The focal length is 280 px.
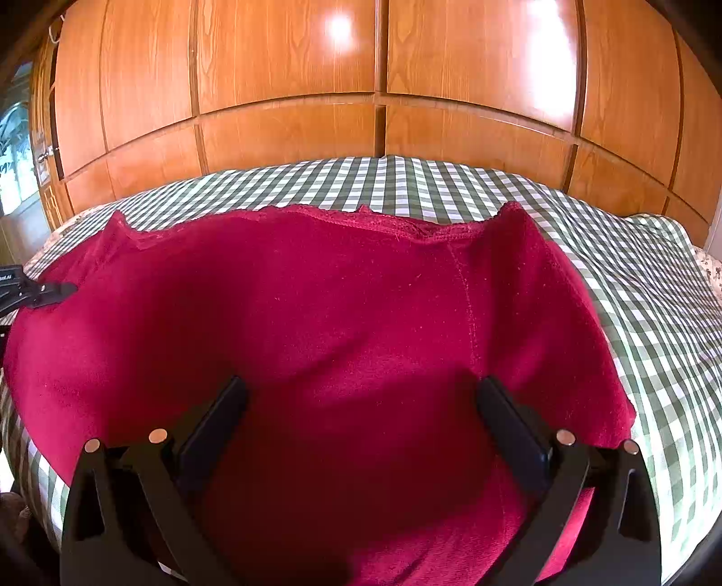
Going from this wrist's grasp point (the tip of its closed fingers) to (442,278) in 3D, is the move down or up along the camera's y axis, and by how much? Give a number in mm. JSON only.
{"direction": "up", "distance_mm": 50}

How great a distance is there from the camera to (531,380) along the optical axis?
108 mm

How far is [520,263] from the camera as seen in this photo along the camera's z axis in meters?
0.131

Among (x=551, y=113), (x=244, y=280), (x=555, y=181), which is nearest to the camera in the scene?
(x=244, y=280)

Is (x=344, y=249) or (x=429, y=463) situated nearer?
(x=429, y=463)

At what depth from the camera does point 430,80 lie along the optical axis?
0.341m

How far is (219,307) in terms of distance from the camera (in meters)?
0.138

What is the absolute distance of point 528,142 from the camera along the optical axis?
0.377 meters

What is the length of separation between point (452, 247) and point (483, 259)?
0.068 ft

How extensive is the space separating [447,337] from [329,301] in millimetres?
61

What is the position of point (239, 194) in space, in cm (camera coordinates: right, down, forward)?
(-17.9, -16.5, 36.8)

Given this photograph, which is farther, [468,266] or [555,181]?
[555,181]

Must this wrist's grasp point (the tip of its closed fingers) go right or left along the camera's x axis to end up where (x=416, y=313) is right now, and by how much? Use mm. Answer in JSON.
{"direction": "right", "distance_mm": 28}

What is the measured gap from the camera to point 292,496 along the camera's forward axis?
3.24 inches

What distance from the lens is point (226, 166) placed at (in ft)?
1.538

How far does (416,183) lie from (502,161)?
21.7 centimetres

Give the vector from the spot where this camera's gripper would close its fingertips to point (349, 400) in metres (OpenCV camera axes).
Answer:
(-0.005, 0.005, -0.018)

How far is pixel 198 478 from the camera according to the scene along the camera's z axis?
62 millimetres

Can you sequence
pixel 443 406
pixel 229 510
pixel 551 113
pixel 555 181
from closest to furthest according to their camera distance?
pixel 229 510, pixel 443 406, pixel 551 113, pixel 555 181

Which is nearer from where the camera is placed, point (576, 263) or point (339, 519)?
point (339, 519)

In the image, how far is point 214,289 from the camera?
143mm

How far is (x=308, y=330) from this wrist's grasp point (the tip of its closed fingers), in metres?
0.034

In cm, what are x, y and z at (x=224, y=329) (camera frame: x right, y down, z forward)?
(-6.9, 1.4, 13.1)

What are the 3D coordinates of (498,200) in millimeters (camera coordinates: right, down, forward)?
(195, -142, 328)

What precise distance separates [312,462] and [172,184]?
60.9 centimetres

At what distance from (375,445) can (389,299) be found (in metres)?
0.071

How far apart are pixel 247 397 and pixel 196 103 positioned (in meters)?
0.596
